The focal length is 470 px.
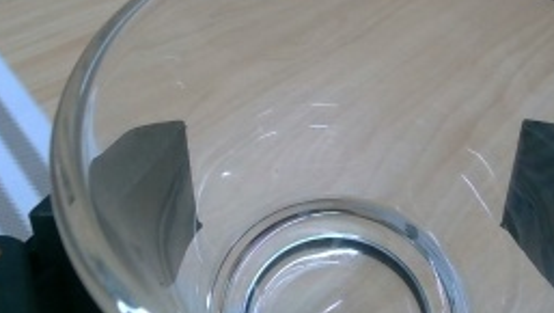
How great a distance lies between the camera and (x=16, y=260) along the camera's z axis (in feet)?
0.23

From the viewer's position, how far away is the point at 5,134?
280 mm

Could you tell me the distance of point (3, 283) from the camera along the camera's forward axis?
65mm

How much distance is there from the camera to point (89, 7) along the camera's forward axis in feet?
1.18

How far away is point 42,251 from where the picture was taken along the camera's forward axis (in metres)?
0.07

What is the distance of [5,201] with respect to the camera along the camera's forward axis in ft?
0.82
